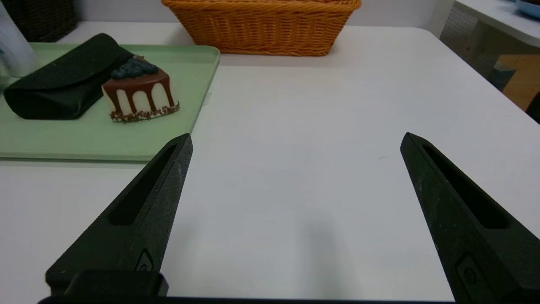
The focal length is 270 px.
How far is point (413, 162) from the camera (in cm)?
10.9
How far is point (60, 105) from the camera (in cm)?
30.2
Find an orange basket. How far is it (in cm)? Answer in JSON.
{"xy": [293, 28], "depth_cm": 40.7}
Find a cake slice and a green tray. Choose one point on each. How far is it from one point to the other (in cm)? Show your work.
Cake slice: pixel (137, 90), depth ~ 28.9 cm
Green tray: pixel (90, 137), depth ~ 28.6 cm
Difference in the image plane ~ 7.0 cm
Depth difference = 28.9 - 28.6 = 0.3 cm
Total distance = sqrt(difference in the image plane**2 + depth difference**2) = sqrt(7.0**2 + 0.3**2) = 7.0 cm
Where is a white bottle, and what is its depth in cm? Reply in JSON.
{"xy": [17, 55], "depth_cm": 37.3}
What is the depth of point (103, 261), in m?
0.062
